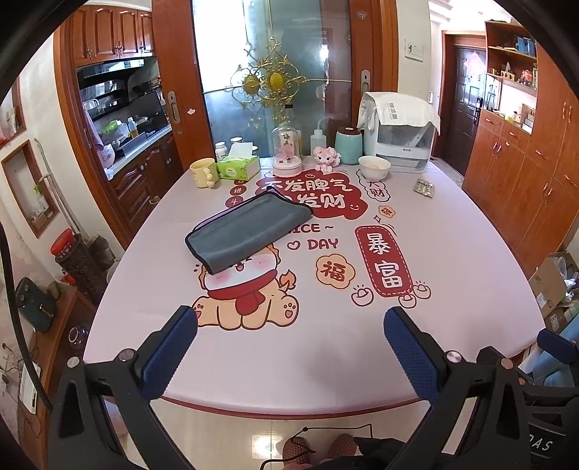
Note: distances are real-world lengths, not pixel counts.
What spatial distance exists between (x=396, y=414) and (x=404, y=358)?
109.5 centimetres

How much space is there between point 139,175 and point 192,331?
1845mm

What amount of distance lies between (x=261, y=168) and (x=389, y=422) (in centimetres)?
127.0

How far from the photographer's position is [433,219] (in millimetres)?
550

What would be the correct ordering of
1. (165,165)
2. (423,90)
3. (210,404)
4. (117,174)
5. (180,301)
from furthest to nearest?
(165,165), (117,174), (423,90), (180,301), (210,404)

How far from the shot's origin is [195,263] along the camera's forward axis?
489 millimetres

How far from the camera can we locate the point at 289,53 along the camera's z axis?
61.7 cm

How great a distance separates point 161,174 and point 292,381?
2045mm

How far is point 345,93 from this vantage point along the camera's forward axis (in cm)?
72.8

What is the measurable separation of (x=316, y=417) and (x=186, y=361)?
23.9 cm

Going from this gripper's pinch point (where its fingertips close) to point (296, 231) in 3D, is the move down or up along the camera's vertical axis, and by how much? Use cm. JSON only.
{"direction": "up", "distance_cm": 6.6}

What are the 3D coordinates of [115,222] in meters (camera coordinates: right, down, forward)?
(-1.141, -0.150, 1.146)

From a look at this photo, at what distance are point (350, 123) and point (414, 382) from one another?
960 mm

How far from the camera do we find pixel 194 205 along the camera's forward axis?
0.670 m

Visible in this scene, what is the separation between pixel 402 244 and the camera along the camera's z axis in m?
0.490

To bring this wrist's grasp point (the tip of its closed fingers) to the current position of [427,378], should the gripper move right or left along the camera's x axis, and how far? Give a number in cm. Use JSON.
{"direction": "right", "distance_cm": 5.2}

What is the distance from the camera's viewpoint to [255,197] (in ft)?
2.163

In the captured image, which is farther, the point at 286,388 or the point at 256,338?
the point at 256,338

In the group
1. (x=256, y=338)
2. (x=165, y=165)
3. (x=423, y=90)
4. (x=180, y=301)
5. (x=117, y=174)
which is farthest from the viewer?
(x=165, y=165)

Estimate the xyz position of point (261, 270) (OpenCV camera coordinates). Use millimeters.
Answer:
(-56, 54, 463)

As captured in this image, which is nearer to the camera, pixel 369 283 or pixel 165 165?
pixel 369 283

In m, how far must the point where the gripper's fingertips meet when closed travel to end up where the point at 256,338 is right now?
0.263

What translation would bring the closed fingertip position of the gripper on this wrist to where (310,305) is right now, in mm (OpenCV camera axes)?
(42, 77, 267)

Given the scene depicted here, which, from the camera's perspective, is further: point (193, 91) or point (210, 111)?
point (210, 111)

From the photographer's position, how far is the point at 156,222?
62.3cm

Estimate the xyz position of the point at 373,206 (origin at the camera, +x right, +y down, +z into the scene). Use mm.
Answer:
(245, -110, 603)

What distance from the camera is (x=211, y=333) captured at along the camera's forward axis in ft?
1.197
